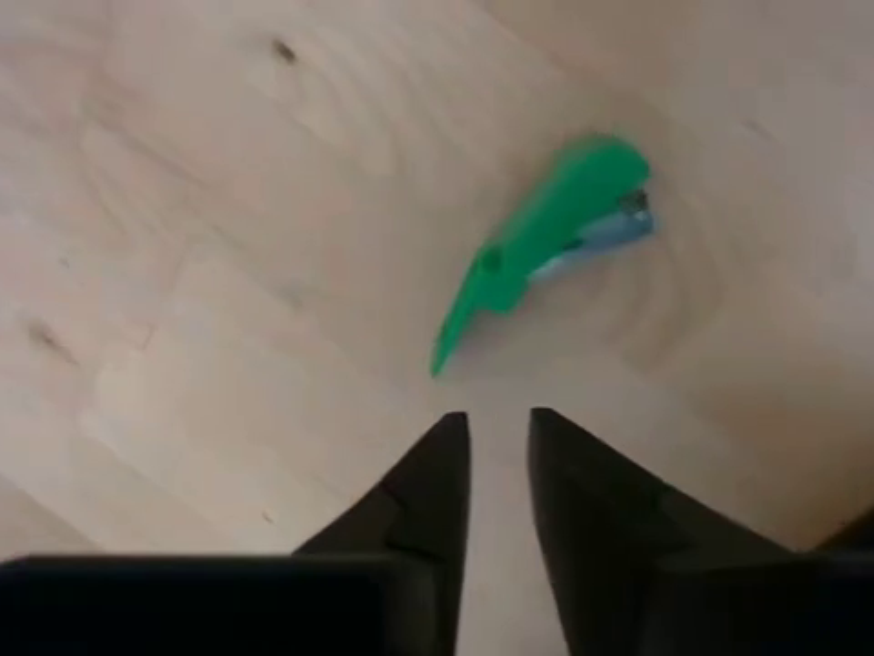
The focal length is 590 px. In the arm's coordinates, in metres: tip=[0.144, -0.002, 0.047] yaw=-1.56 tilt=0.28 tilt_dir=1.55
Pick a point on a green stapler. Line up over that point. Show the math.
Green stapler: pixel (543, 245)
Going straight down, the gripper lands at: (534, 336)
Offset right in the image: about 0.001 m
Offset up in the image: about 0.026 m
Image right, in the arm's axes = (cos(yaw), sin(yaw)) = (cos(-1.56), sin(-1.56)) = (0.011, -1.000)
Image up, in the arm's axes = (-sin(yaw), cos(yaw)) = (1.000, 0.011)
Move = offset right * image right + offset up * image up = 0.001 * (0.011, -1.000) + 0.026 * (1.000, 0.011) = (0.026, -0.001) m
Target = tip + move = (0.144, -0.002) + (0.026, -0.001) = (0.170, -0.003) m
Distance to move = sqrt(0.026^2 + (-0.001)^2) = 0.026 m
Lined up before moving (within 0.02 m)? 0.026 >= 0.02, so no
